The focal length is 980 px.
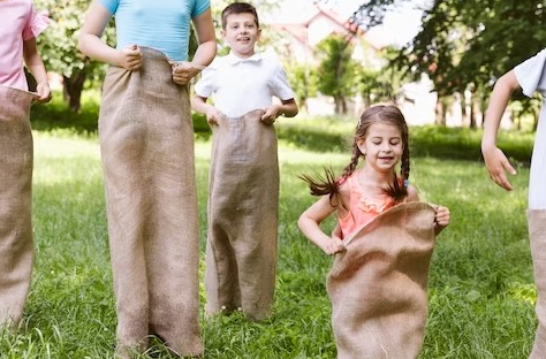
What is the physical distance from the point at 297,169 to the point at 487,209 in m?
6.42

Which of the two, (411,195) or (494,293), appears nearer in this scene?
(411,195)

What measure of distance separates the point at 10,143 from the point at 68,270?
76.0 inches

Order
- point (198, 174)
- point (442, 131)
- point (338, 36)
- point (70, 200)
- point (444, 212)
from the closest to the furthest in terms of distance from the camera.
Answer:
point (444, 212)
point (70, 200)
point (198, 174)
point (442, 131)
point (338, 36)

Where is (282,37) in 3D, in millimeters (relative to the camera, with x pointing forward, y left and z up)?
(28803, -290, 4212)

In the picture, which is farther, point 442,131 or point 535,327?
point 442,131

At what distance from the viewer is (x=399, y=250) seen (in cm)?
449

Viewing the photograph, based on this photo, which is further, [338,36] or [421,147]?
[338,36]

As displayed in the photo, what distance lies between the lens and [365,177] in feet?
15.5

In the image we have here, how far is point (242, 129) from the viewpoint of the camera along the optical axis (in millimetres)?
6083

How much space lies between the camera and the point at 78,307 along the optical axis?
598cm

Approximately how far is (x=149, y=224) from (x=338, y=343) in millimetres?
1133

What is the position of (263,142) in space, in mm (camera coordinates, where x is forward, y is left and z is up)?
(6117, 61, 235)

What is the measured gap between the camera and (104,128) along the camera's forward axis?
489 cm

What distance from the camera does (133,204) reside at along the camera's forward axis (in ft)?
16.0

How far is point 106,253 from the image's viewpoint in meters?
7.87

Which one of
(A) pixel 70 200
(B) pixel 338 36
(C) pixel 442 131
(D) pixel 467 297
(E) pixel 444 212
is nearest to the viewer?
(E) pixel 444 212

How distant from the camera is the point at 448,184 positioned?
570 inches

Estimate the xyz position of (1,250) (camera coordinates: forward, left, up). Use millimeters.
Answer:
(5536, 1522, -397)

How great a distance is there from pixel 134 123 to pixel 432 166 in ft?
51.1

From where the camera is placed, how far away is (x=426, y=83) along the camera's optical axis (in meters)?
26.9

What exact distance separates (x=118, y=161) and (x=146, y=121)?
0.24 metres

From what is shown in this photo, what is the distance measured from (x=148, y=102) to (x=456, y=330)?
222 centimetres
